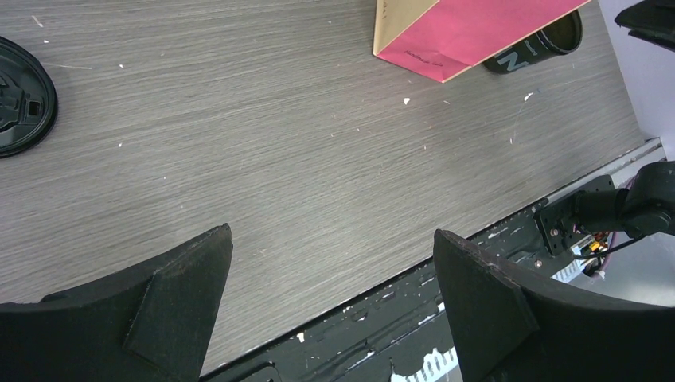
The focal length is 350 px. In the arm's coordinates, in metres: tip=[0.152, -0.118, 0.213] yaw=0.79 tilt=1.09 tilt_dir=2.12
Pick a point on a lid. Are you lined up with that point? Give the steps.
Lid: at (29, 107)
Going straight down, the gripper lands at: (248, 242)
Offset right in the picture ≈ -0.176 m
Offset up in the picture ≈ 0.103 m
Picture right, in the arm's axes = (cos(yaw), sin(yaw)) = (cos(0.79), sin(0.79)) = (0.704, 0.710)
Picture up, in the arm's axes = (-sin(yaw), cos(yaw)) = (-0.710, 0.704)
Move = offset right × picture right + offset up × picture up = -0.176 × (0.704, 0.710) + 0.103 × (-0.710, 0.704) = (-0.197, -0.052) m
New position = tip + move = (0.152, -0.118) + (-0.197, -0.052) = (-0.045, -0.170) m
Length of the move = √((-0.197)² + (-0.052)²) = 0.204 m
Lined up (within 0.02 m)? 0.204 ≥ 0.02, so no
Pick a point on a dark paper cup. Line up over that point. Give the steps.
Dark paper cup: at (554, 41)
Going straight down, the gripper lands at: (248, 242)
Offset right in the picture ≈ 0.352 m
Offset up in the picture ≈ 0.250 m
Picture right, in the arm's axes = (cos(yaw), sin(yaw)) = (cos(0.79), sin(0.79)) = (0.704, 0.710)
Picture up, in the arm's axes = (-sin(yaw), cos(yaw)) = (-0.710, 0.704)
Move = offset right × picture right + offset up × picture up = 0.352 × (0.704, 0.710) + 0.250 × (-0.710, 0.704) = (0.070, 0.426) m
New position = tip + move = (0.152, -0.118) + (0.070, 0.426) = (0.222, 0.308) m
Length of the move = √(0.070² + 0.426²) = 0.432 m
Lined up already (within 0.02 m)? 0.432 ≥ 0.02, so no
